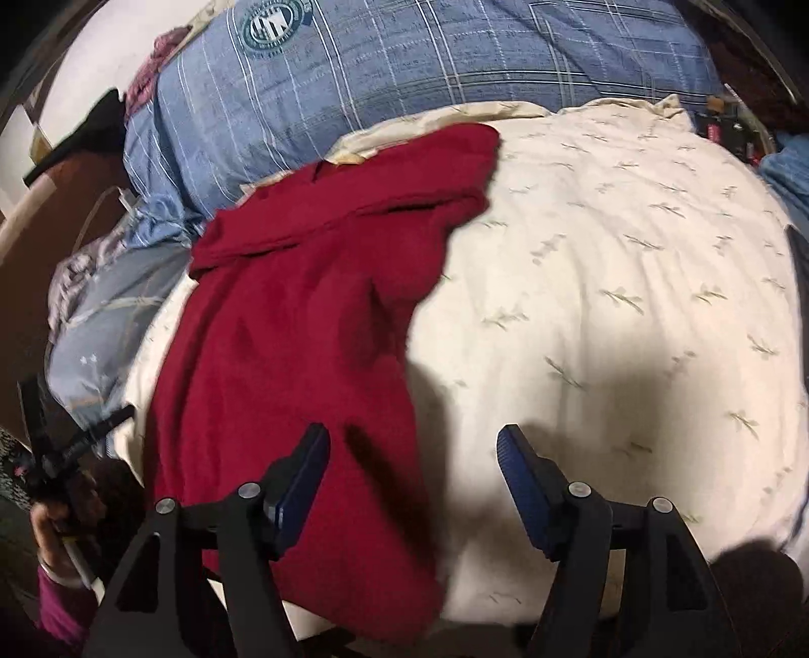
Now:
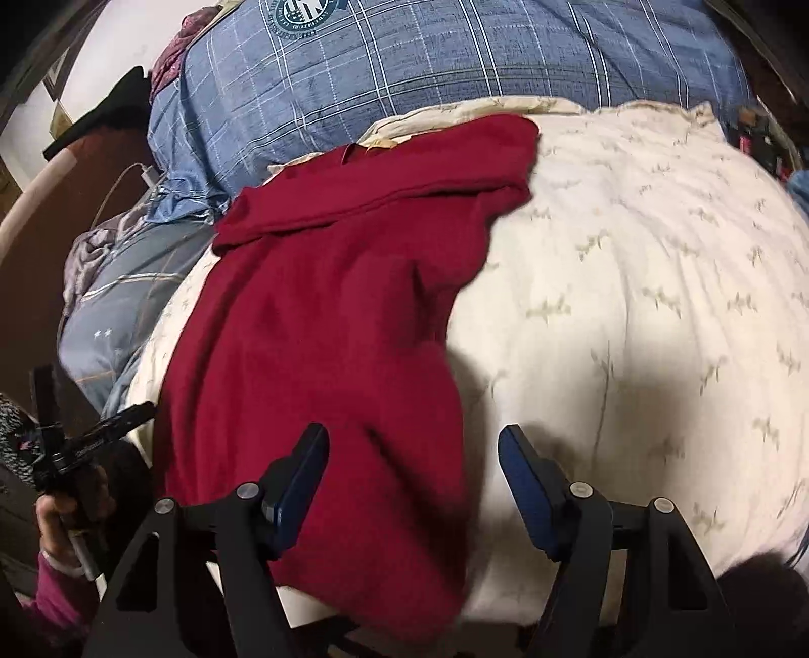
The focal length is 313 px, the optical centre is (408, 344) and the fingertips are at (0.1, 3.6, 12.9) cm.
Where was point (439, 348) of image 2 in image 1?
[398, 362]
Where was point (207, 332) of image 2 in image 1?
[187, 355]
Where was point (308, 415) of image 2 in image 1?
[281, 429]
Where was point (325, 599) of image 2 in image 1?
[308, 602]
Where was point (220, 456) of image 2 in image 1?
[205, 472]
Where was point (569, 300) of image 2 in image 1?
[524, 306]
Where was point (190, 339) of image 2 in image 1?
[171, 362]
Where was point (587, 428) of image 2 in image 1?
[547, 431]
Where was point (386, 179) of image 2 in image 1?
[352, 196]
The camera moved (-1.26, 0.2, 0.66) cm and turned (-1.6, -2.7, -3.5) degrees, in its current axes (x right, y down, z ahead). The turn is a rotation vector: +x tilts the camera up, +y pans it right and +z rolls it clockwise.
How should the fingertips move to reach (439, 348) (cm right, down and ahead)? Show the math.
In image 1: (398, 362)
Lens distortion: small
Corrected for the turn = (398, 362) rotated by (1.6, 2.7, 3.5) degrees = (412, 353)
Shift in x = 412 - 439 = -27 px
Pixels from centre = 412 - 408 = 4 px
Depth = (focal length · move right - pixels from centre · move ahead) / shift = (313 · (-1.26) - 4 · 0.66) / (-27) = (-394.38 - 2.64) / (-27) = -397.02 / (-27) = 14.7 cm
Right of the camera = (x - centre x) · depth / focal length = (439 - 408) · 14.7 / 313 = 1.5 cm
Down from the camera = (y - centre y) · depth / focal length = (348 - 344) · 14.7 / 313 = 0.2 cm
Offset = (right, down, depth) - fingertips = (1.5, 0.2, 14.7) - (0.1, 3.6, 12.9) = (1.4, -3.4, 1.8) cm
Between the fingers? no
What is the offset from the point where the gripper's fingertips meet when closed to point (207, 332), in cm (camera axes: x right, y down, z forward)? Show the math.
In image 1: (187, 355)
Lens distortion: too large to triangulate
Depth ≈ 23.6 cm
Right of the camera ≈ -18.0 cm
Down from the camera ≈ -1.0 cm
Offset = (right, down, depth) - fingertips = (-18.0, -1.0, 23.6) - (0.1, 3.6, 12.9) = (-18.1, -4.6, 10.7) cm
Between the fingers? no
